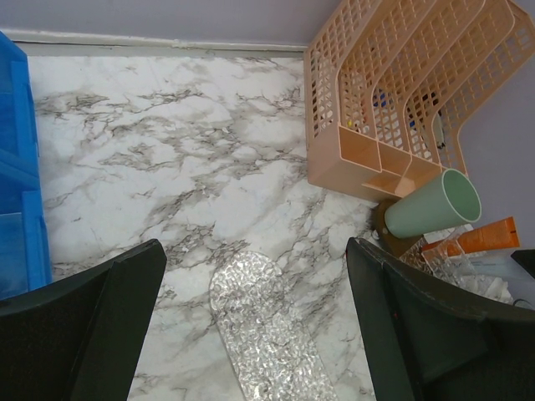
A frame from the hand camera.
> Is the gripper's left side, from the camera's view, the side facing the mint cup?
No
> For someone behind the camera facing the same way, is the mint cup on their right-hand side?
Yes
